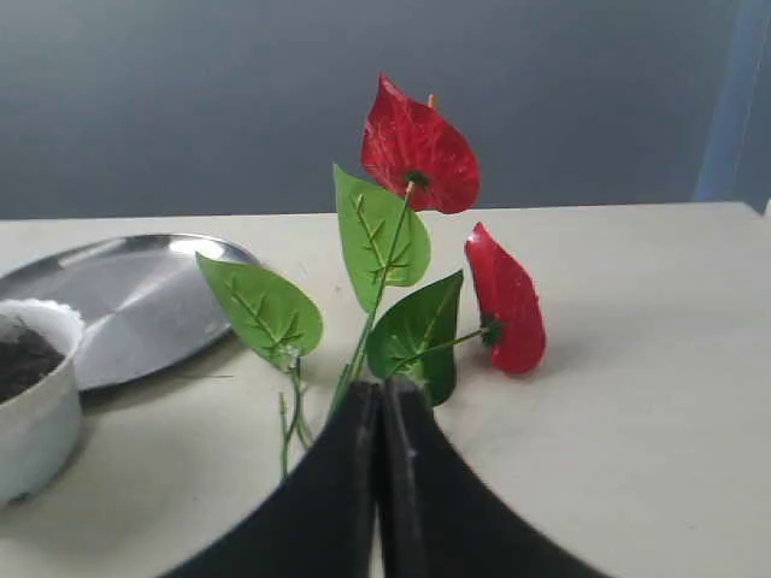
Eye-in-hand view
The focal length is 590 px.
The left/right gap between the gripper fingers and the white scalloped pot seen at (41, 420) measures 7 inches left.
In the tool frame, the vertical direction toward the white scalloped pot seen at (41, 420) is down.
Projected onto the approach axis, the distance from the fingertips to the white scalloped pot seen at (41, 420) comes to 7 inches.
